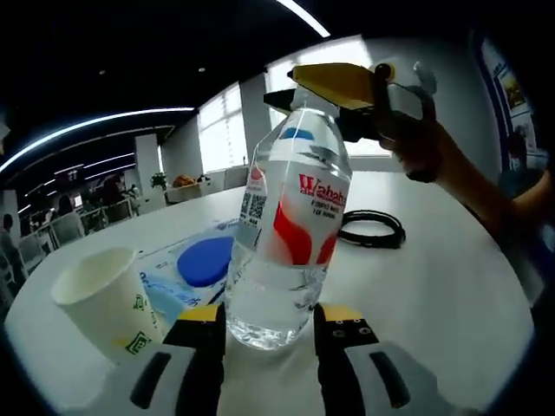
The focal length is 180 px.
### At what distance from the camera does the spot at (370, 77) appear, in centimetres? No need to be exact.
8 centimetres.

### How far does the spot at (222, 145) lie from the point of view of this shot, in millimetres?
3986 millimetres.

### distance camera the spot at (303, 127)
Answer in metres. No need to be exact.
0.09 metres.

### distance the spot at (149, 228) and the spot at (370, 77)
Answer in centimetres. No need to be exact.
62 centimetres.

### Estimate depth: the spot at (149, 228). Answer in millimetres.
477 millimetres.

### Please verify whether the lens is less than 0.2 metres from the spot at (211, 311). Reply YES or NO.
YES.

